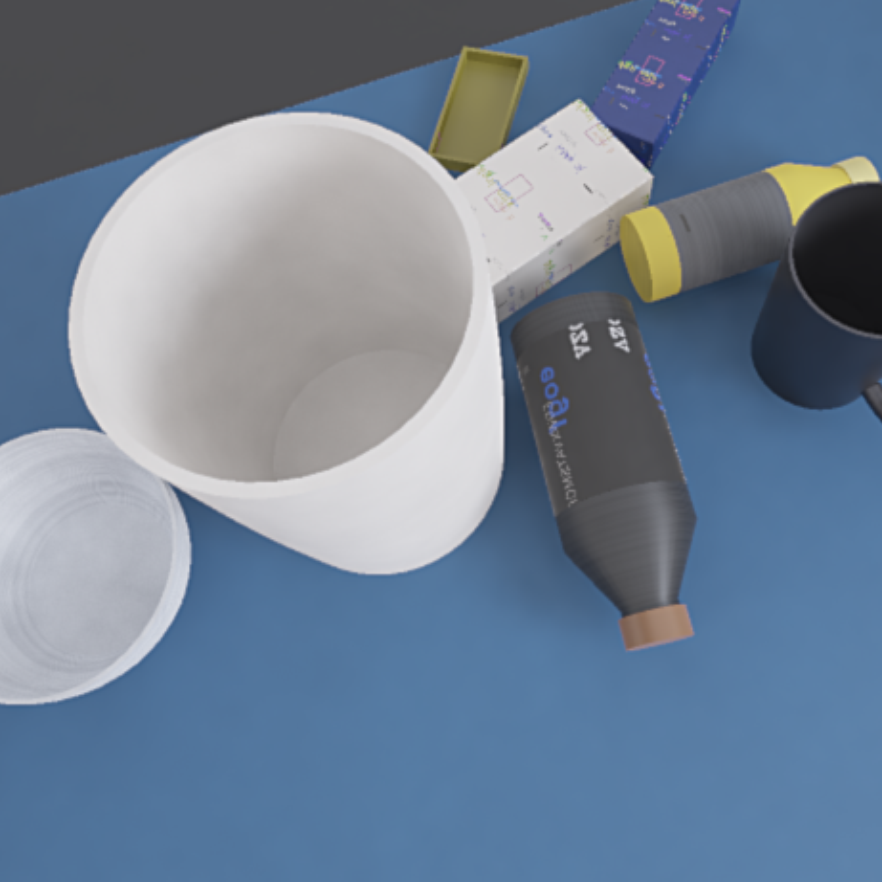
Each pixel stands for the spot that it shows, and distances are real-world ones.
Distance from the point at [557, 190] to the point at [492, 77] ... 4.8 inches
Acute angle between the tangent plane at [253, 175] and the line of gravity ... 0 degrees
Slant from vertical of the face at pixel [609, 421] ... 89 degrees
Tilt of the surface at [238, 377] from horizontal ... 88 degrees
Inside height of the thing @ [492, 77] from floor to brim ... 0.3 inches
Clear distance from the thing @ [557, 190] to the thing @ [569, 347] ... 0.9 inches
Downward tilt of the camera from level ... 71 degrees
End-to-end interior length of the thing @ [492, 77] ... 2.9 inches
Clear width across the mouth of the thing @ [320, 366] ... 4.9 inches
